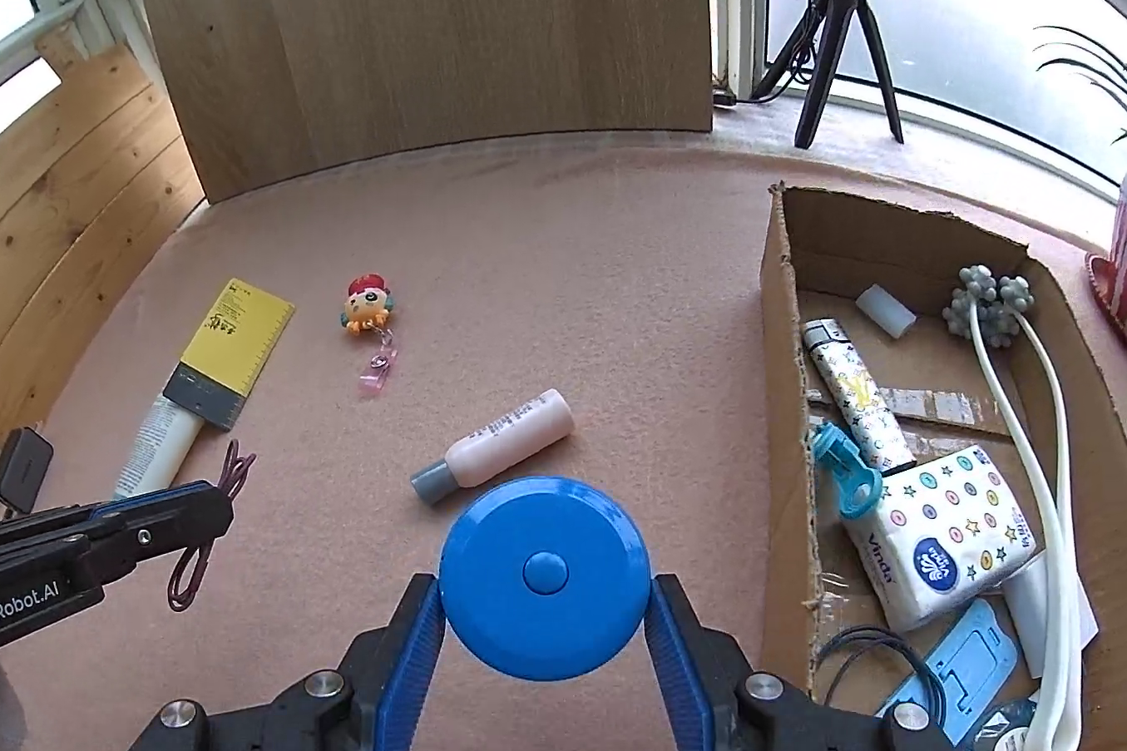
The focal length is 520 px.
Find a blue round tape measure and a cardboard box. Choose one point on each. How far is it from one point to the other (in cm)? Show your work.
Blue round tape measure: at (541, 569), depth: about 9.5 cm
Cardboard box: at (828, 243), depth: about 21.2 cm
Offset across the image: about 19.1 cm
Depth offset = 21.2 - 9.5 = 11.7 cm
Straight-line distance = sqrt(offset across the image^2 + depth offset^2) = sqrt(19.1^2 + 11.7^2) = 22.4 cm
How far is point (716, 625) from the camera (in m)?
0.171
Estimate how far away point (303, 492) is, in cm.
22.7
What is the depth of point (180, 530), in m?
0.124
